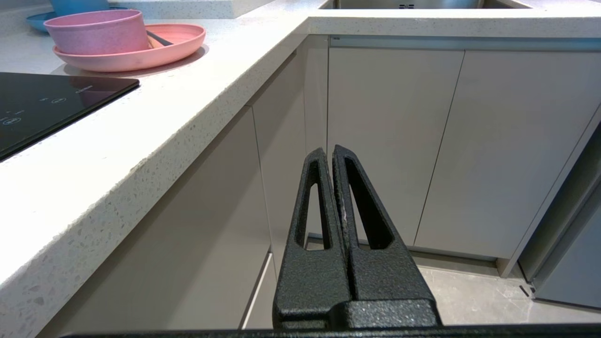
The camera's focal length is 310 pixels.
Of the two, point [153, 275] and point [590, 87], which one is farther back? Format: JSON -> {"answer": "point [590, 87]"}
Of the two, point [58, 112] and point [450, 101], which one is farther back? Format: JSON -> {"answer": "point [450, 101]"}
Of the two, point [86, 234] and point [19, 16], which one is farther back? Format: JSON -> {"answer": "point [19, 16]"}
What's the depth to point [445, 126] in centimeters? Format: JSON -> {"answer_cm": 79.1}
